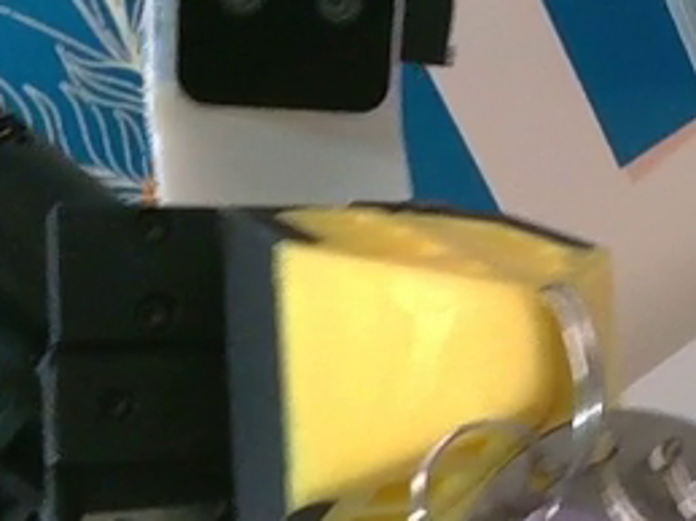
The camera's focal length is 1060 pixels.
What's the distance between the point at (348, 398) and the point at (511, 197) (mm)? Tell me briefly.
Around 707mm.
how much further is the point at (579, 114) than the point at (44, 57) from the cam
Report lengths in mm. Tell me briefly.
About 117mm further away.
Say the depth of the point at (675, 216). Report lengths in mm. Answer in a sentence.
The point at (675, 216) sits about 872mm away.
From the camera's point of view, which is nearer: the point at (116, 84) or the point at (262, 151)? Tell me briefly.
Should be the point at (262, 151).
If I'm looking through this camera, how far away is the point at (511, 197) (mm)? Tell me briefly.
Roughly 824mm.
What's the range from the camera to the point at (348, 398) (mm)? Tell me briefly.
Close to 132mm.
